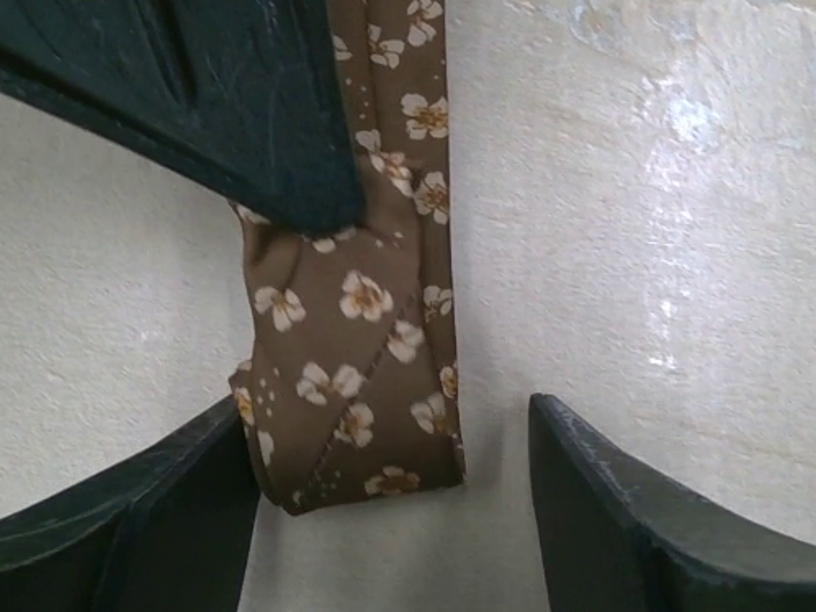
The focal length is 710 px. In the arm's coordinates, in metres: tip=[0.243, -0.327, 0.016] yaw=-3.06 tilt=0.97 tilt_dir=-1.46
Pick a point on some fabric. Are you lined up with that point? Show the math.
Fabric: at (342, 387)
Where the gripper would land if lowered straight down: (395, 409)
Gap right in the picture ≈ -0.008 m
Gap up in the picture ≈ 0.005 m
Picture right, in the arm's axes = (cos(yaw), sin(yaw)) = (cos(-3.06), sin(-3.06)) = (-0.997, -0.082)
Picture up, in the arm's axes = (-sin(yaw), cos(yaw)) = (0.082, -0.997)
Move = gap right * picture right + gap up * picture up = -0.008 * (-0.997, -0.082) + 0.005 * (0.082, -0.997) = (0.008, -0.004) m
New position = tip + move = (0.243, -0.327) + (0.008, -0.004) = (0.251, -0.331) m
Length of the move = sqrt(0.008^2 + (-0.004)^2) = 0.009 m
Lined up (within 0.02 m)? 0.009 < 0.02, so yes
